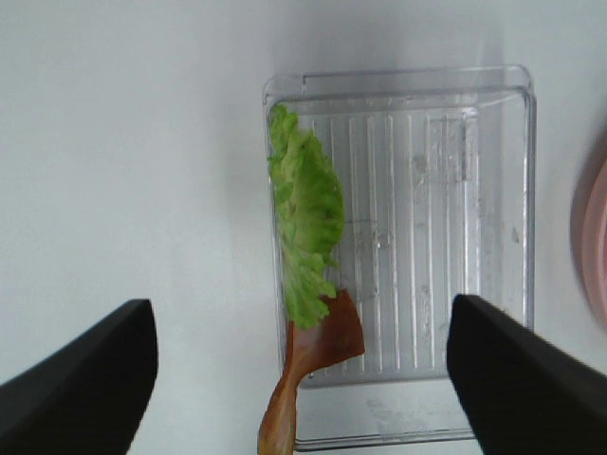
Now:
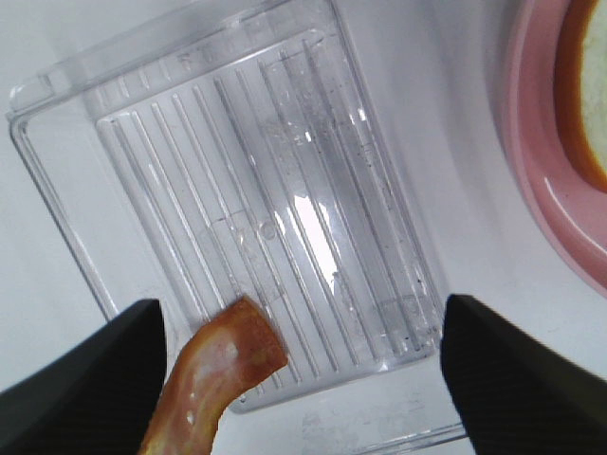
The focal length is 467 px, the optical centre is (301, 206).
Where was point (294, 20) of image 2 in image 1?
[462, 95]
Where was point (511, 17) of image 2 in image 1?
[604, 146]
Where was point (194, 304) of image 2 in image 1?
hidden
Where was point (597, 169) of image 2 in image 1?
out of view
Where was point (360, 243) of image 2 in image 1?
[451, 272]
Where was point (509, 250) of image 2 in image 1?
[553, 309]
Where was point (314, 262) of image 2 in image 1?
[410, 277]
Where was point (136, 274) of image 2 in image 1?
[264, 246]
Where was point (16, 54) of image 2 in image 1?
[241, 43]
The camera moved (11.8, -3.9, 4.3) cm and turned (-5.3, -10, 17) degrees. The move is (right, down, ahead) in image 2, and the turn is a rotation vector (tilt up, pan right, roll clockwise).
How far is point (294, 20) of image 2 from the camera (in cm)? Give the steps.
Same point in image 1: (462, 95)
Lens distortion: small
With the camera's turn undone = (462, 95) rotated by (5.3, 10, -17) degrees = (514, -22)
Disparity in x = 514 - 294 = 220 px
Pixels from centre = 514 - 301 = 213 px
Depth = (focal length · move right - pixels from centre · move ahead) / disparity = (467 · 11.8 - 213 · 4.3) / 220 = (5510.6 - 915.9) / 220 = 4594.7 / 220 = 20.9 cm
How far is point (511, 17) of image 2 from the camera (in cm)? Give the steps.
Same point in image 1: (604, 146)
Lens distortion: small
With the camera's turn undone = (604, 146) rotated by (5.3, 10, -17) degrees = (701, -25)
Disparity in x = 701 - 511 = 190 px
Pixels from centre = 701 - 301 = 400 px
Depth = (focal length · move right - pixels from centre · move ahead) / disparity = (467 · 11.8 - 400 · 4.3) / 190 = (5510.6 - 1720) / 190 = 3790.6 / 190 = 20.0 cm
